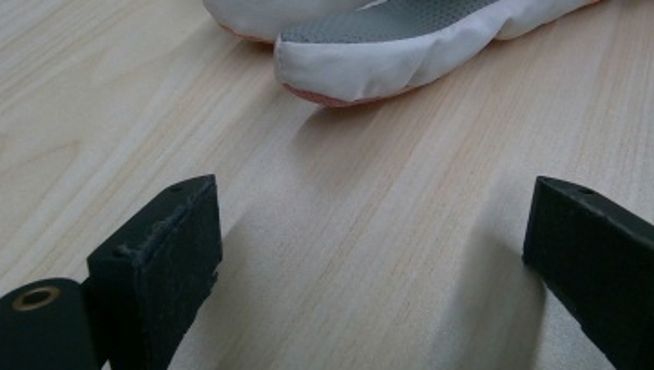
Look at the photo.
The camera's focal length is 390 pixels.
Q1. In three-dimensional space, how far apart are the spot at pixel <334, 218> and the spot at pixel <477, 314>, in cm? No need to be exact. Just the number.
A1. 4

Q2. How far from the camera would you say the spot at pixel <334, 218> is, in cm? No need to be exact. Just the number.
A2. 11

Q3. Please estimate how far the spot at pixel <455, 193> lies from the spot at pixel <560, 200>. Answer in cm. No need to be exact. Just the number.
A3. 4

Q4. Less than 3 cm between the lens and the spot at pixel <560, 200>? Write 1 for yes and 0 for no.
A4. 0

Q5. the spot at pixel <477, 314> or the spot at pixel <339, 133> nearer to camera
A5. spot at pixel <477, 314>

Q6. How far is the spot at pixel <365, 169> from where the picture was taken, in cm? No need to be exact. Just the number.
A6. 11

